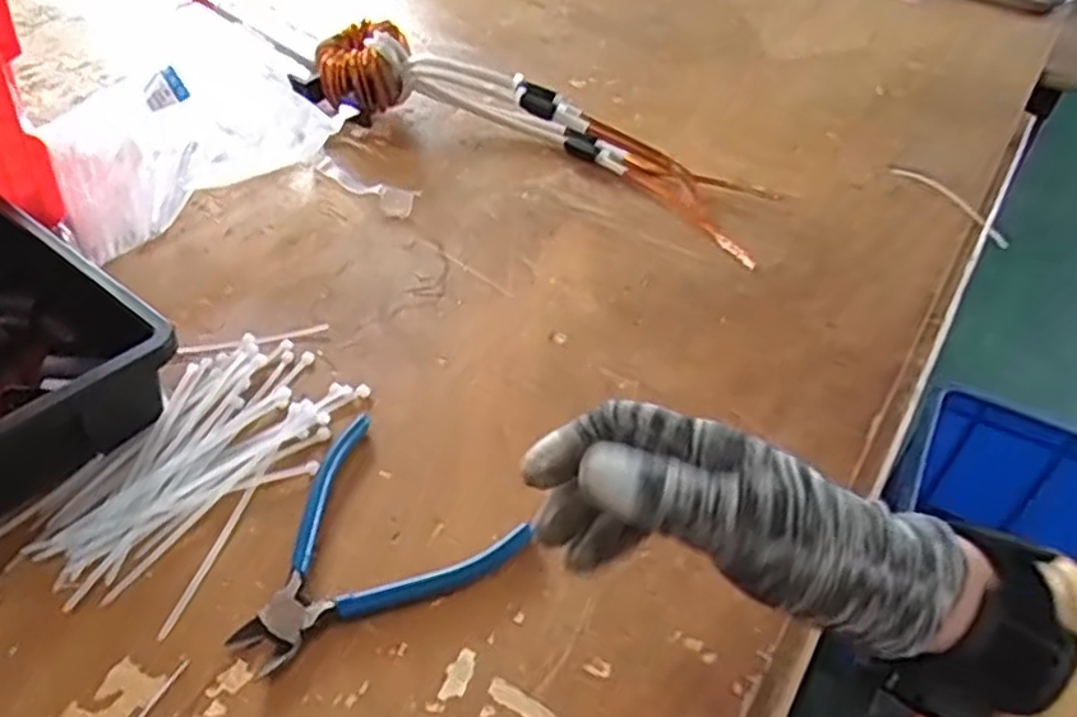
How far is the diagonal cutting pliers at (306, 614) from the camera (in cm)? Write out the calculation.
Edges: (368, 426), (225, 643)
Actual span parallel to the image plane ≈ 12.8 cm
Apparent span = sqrt((368 - 225)^2 + (643 - 426)^2) = 260 px
Focal length ≈ 830 px
Depth = focal length * actual span / apparent span = 830 * 12.8 / 260 = 40.9 cm
